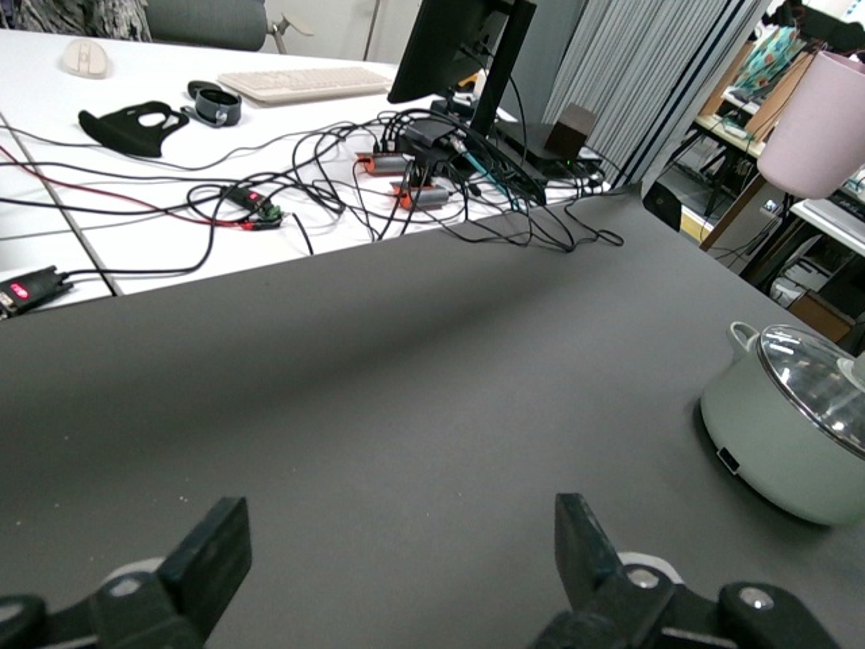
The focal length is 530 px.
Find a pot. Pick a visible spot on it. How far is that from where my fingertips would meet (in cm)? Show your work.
Where the fingertips would meet: pixel (404, 528), depth ≈ 16.4 cm
Pot: pixel (785, 409), depth ≈ 60.7 cm
Ahead = object depth − fingertip depth = 60.7 − 16.4 = 44.3 cm
Right of the fingertips ≈ 41.8 cm
Down from the fingertips ≈ 3.0 cm
Distance = √(ahead² + right² + down²) = √(44.3² + 41.8² + 3.0²) = 61.0 cm
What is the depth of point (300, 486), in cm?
47.1
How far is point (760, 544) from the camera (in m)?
0.610
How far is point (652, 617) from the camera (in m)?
0.093
